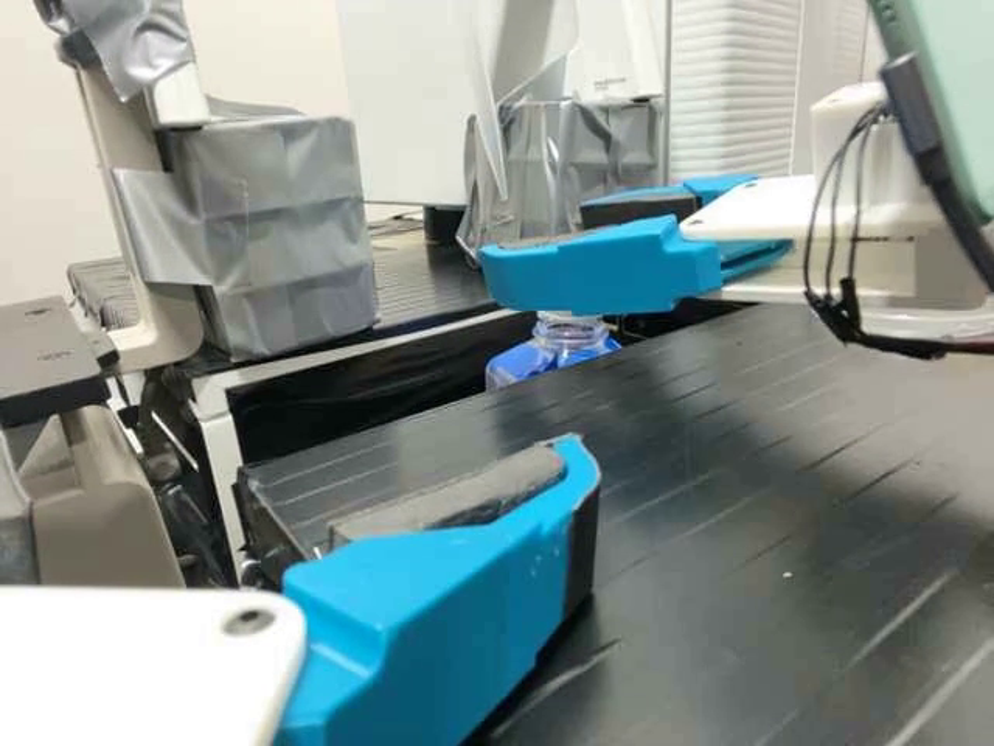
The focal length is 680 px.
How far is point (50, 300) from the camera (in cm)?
40.1
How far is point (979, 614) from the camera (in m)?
0.149
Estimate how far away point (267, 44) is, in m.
1.061
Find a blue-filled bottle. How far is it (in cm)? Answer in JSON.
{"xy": [564, 341], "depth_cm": 35.0}
